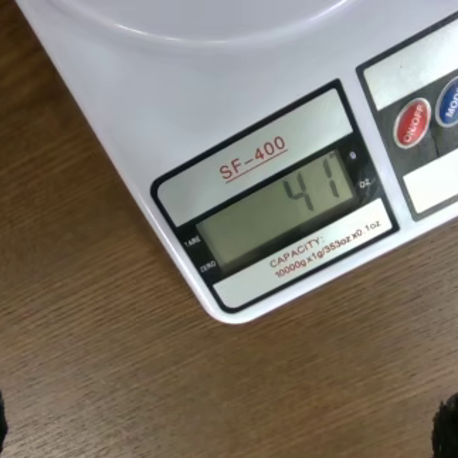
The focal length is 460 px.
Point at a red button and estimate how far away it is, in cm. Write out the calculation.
Pixel: (411, 126)
Edge pixels: (404, 148), (420, 99)
Apparent size = √((420 − 404)² + (148 − 99)²) = 52 px
True size ≈ 1.6 cm
Depth = focal length × true size ÷ apparent size = 460 × 1.6 ÷ 52 = 14.2 cm
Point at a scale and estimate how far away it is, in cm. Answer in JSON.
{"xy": [314, 125], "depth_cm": 14.5}
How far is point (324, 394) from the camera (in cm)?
19.6
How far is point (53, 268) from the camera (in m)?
0.178
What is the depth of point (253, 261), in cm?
16.1
